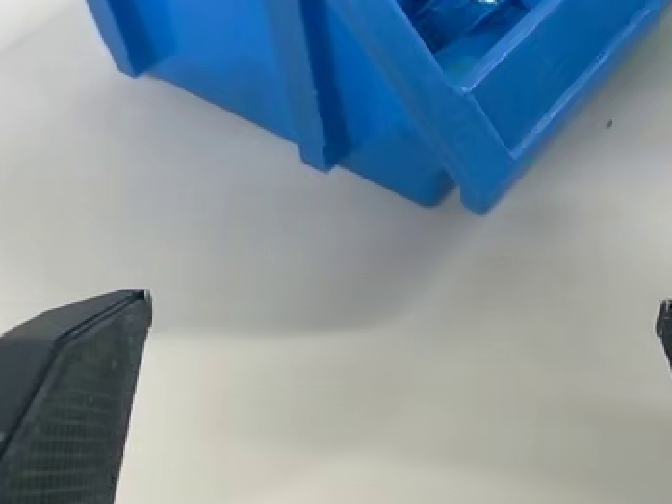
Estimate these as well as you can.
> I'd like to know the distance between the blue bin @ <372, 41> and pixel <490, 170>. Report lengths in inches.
1.7 in
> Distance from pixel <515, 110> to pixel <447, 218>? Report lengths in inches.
1.5 in
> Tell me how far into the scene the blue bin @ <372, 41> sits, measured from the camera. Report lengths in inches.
6.8 in
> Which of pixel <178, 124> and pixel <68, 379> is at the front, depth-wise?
pixel <68, 379>
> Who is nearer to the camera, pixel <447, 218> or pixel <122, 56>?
pixel <447, 218>
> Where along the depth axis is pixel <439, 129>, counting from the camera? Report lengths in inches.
7.1 in
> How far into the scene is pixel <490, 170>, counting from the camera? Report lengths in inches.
7.3 in
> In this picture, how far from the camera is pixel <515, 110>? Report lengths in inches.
7.6 in
